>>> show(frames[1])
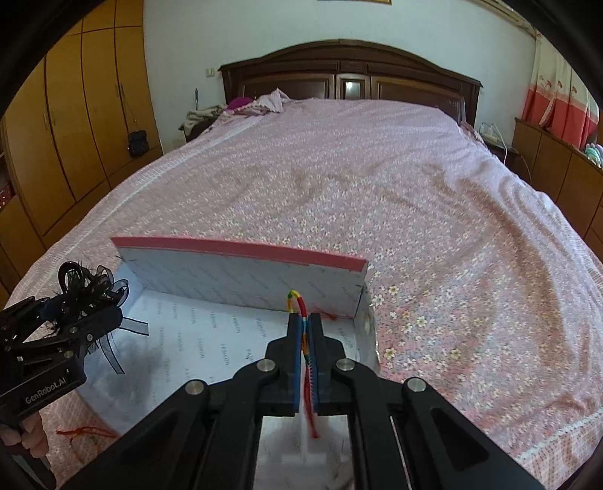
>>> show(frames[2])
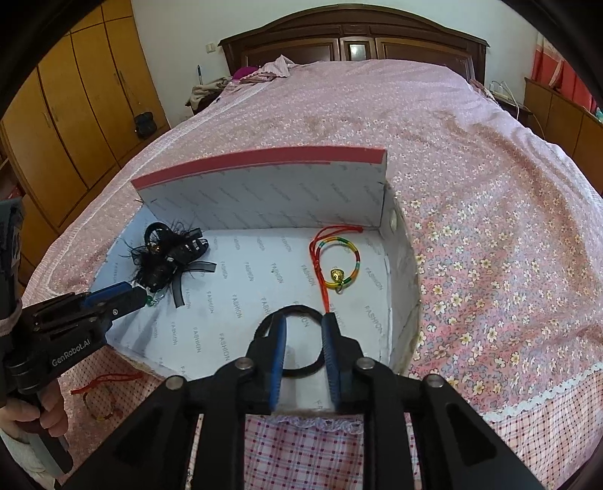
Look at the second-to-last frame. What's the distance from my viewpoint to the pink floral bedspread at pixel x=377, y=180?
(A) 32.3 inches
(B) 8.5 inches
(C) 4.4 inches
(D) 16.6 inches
D
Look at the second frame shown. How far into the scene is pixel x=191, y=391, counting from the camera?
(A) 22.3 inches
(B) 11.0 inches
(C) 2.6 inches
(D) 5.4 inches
C
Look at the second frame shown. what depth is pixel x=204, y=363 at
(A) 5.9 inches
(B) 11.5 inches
A
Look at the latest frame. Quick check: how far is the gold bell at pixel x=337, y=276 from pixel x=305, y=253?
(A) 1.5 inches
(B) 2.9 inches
A
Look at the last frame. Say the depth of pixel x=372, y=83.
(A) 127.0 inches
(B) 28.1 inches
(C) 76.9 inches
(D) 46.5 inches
B
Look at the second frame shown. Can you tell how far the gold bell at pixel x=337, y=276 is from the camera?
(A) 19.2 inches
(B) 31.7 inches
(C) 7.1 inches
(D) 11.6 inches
C
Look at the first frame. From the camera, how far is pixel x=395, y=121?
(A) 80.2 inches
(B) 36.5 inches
B
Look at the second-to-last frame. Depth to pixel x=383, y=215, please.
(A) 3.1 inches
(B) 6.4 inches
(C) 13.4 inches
C
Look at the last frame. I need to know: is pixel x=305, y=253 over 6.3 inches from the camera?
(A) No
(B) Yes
B
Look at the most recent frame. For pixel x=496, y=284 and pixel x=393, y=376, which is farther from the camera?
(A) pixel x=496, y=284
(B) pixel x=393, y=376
A
